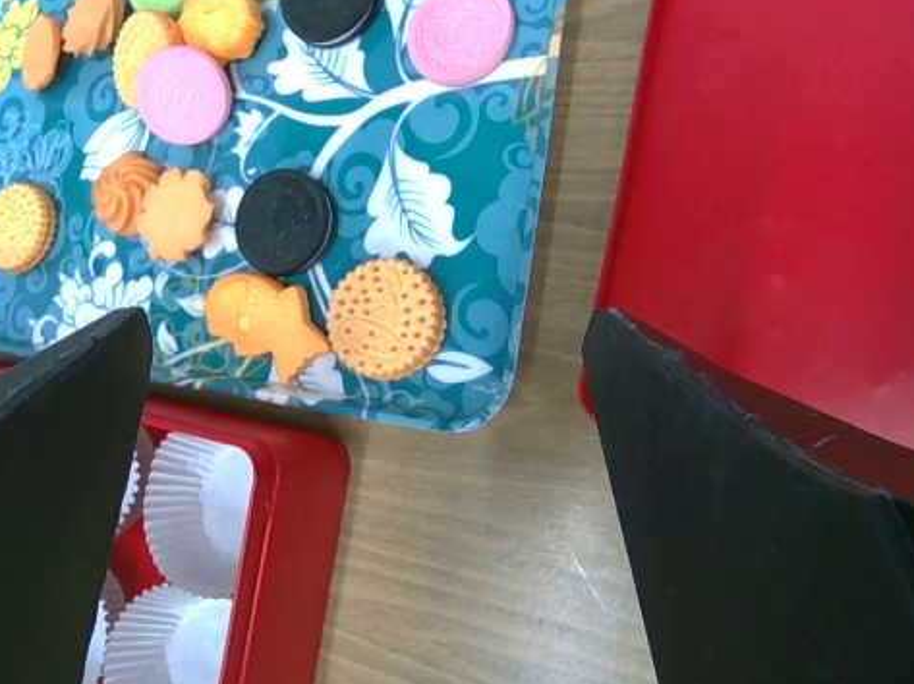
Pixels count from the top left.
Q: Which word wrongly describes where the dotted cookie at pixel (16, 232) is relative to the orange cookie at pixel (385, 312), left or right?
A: Right.
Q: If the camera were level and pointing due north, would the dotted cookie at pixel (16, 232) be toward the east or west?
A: West.
